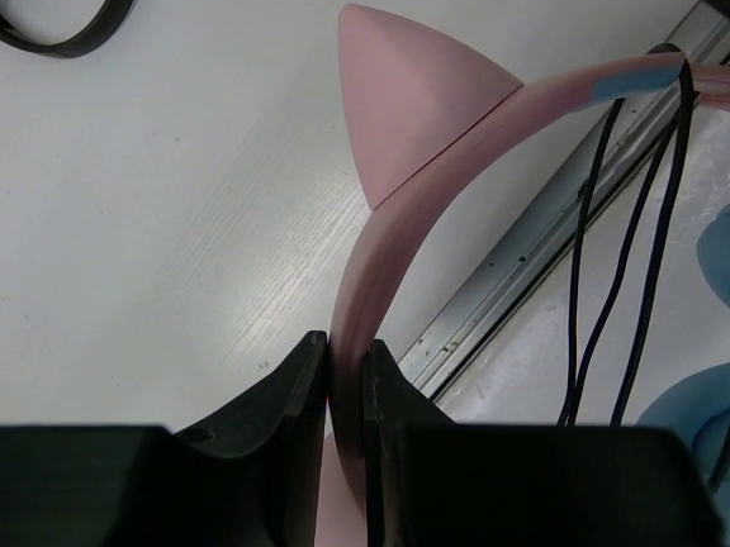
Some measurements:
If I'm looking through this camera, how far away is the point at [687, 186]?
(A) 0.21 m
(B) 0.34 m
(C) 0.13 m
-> (B) 0.34 m
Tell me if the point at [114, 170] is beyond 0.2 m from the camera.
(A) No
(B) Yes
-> (B) Yes
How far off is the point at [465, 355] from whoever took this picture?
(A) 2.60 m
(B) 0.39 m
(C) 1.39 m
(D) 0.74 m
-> (B) 0.39 m
